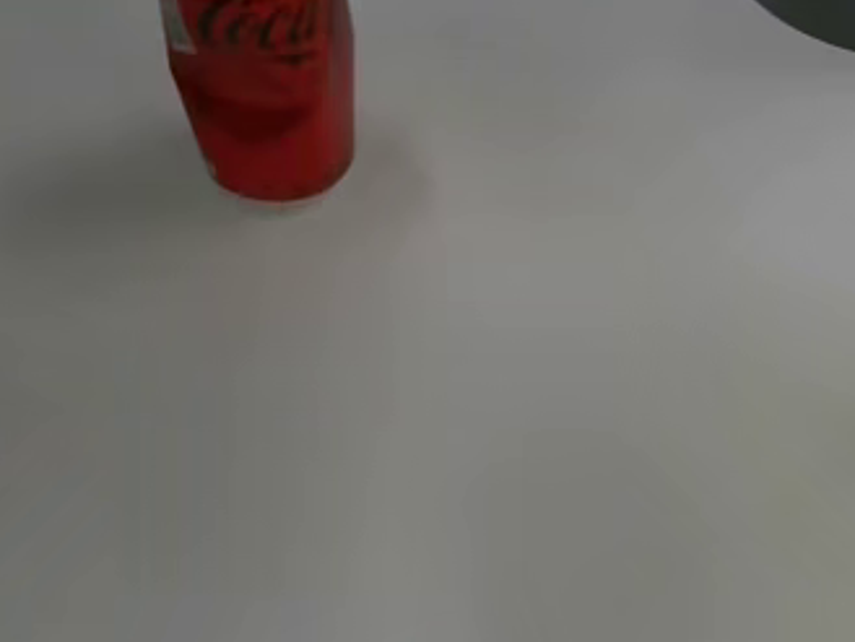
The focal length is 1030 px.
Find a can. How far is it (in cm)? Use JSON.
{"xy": [255, 32], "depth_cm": 35.7}
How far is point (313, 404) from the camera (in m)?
0.383
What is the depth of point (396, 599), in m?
0.342
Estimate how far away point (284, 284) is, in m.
0.414
